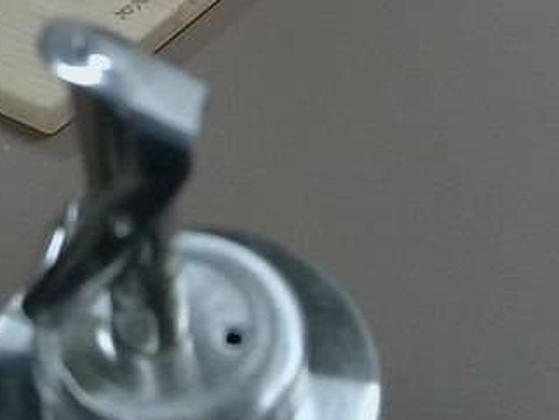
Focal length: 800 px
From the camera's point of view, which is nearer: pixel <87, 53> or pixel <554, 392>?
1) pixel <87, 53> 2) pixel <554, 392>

1)

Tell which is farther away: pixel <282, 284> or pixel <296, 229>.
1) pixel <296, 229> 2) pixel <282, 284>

1)

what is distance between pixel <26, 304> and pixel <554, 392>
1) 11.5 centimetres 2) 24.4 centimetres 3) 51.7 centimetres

2)

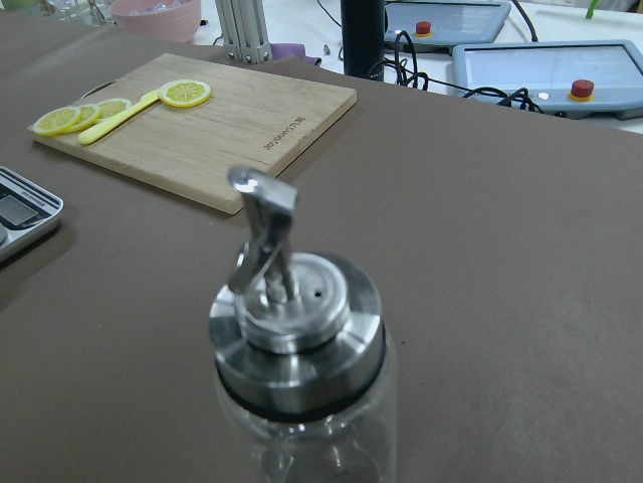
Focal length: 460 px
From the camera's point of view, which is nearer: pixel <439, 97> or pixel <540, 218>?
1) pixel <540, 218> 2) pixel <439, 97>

1)

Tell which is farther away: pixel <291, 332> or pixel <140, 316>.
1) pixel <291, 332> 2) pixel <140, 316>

2)

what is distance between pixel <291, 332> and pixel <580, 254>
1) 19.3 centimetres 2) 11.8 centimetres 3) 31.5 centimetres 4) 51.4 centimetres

3)

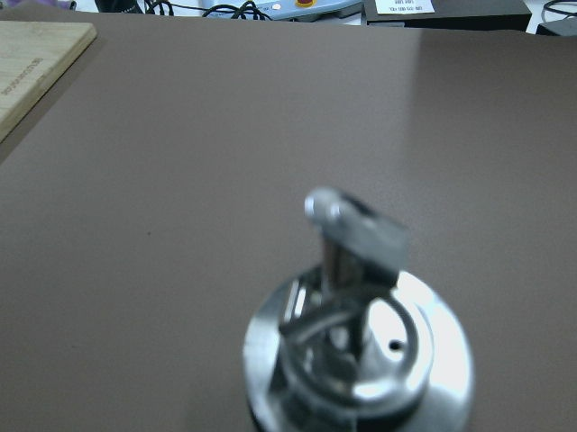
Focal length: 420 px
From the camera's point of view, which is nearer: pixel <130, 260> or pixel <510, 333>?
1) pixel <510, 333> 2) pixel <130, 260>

1)

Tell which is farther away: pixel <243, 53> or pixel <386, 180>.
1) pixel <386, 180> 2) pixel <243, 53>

2)

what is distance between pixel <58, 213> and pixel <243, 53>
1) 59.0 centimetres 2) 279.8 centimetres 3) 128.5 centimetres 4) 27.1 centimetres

4)

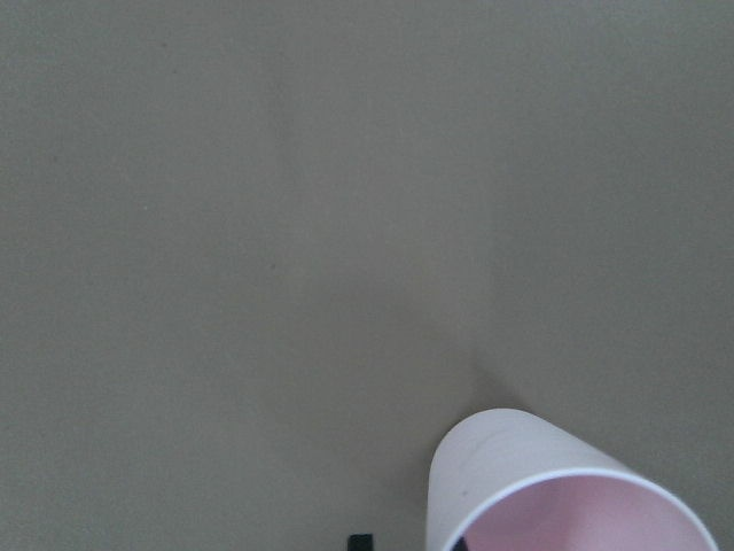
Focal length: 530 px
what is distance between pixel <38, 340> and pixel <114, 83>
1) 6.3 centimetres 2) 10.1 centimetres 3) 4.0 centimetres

2)

